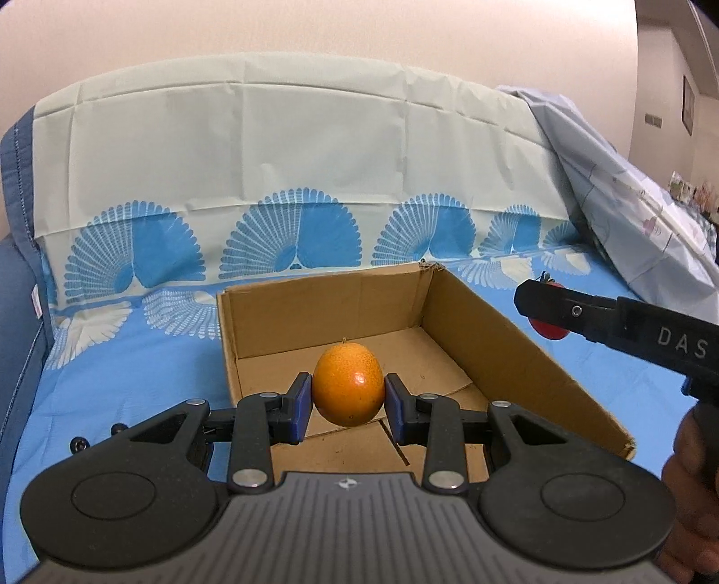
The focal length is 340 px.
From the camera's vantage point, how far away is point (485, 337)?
0.366 meters

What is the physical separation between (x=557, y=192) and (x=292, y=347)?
904mm

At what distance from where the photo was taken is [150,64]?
1.271 ft

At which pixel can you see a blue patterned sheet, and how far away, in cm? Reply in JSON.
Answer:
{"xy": [135, 351], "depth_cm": 40.9}

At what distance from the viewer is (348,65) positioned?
0.522 m

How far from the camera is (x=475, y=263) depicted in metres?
0.722

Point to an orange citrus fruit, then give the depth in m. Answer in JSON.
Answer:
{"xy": [348, 389], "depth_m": 0.136}

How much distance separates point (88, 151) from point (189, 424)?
1.848 feet

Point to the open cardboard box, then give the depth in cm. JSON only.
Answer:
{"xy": [516, 342], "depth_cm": 32.3}

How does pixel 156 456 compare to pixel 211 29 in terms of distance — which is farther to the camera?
pixel 211 29

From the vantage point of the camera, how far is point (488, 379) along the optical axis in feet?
1.199

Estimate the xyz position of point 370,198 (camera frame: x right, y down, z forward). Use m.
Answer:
(0.039, -0.197, 0.627)

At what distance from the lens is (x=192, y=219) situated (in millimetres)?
502

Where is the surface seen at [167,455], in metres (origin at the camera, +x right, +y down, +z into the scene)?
(-0.041, 0.035, 0.062)

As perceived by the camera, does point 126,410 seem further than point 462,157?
No

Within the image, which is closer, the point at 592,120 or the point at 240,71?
the point at 240,71

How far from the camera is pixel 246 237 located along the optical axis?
0.547 meters

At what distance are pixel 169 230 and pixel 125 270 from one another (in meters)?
0.106

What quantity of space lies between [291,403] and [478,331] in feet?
1.043

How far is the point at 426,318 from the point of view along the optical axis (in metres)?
0.469
